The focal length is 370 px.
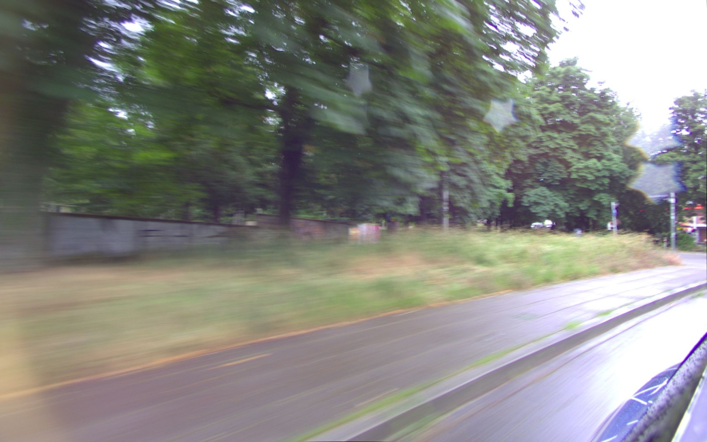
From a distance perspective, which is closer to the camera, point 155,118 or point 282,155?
point 155,118

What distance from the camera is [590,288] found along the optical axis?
25.7ft

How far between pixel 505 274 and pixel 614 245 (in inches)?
314

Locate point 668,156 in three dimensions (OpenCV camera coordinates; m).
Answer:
(25.71, -4.66, 29.43)

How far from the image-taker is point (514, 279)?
7.89m

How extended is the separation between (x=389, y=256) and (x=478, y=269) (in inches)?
81.1

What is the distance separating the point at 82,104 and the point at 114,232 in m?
8.12

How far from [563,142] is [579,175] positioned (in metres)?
3.30

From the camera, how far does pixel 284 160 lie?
11608 millimetres

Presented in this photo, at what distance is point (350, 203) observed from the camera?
421 inches

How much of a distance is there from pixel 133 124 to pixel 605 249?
756 inches

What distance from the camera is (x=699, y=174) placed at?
28.1 meters

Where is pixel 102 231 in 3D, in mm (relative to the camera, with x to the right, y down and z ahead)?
(-8419, 477, 12490)

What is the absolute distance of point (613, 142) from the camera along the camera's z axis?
38.8 metres

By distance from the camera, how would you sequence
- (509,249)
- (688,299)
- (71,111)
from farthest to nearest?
(509,249) > (688,299) > (71,111)

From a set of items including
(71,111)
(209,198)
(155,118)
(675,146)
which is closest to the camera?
(155,118)

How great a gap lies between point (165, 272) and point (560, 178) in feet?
116

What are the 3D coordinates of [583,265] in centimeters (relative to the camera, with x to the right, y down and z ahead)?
(638, 128, 993)

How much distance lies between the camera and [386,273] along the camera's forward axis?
734 cm

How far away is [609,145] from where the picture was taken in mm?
34083

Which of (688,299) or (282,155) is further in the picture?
(282,155)

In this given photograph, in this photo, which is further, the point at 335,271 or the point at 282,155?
the point at 282,155

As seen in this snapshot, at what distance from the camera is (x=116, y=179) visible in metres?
13.5
